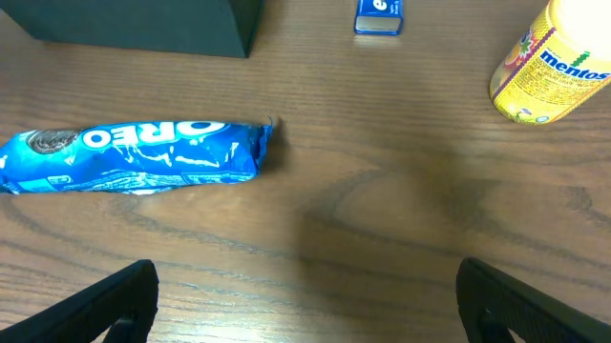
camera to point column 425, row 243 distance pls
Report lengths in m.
0.198 m

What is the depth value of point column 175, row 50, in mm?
260 mm

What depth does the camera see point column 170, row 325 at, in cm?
18.7 cm

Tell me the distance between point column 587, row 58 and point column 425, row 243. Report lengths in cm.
13.5 cm

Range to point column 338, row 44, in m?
0.265 m

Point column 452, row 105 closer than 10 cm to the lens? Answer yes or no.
No

